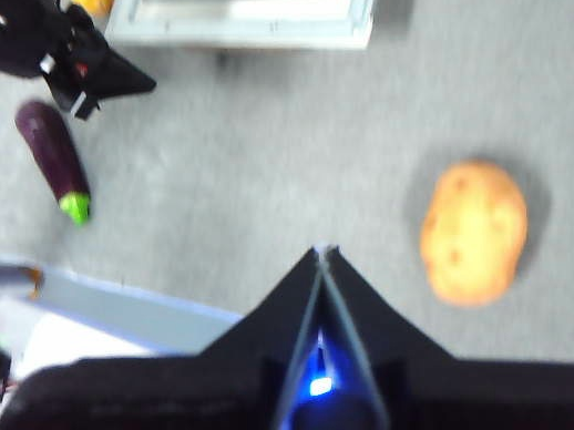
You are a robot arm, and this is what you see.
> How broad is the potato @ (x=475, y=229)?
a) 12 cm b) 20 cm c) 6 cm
c)
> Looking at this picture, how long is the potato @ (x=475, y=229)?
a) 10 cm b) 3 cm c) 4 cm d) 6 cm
a)
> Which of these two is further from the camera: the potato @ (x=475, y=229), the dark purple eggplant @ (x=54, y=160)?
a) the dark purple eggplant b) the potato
a)
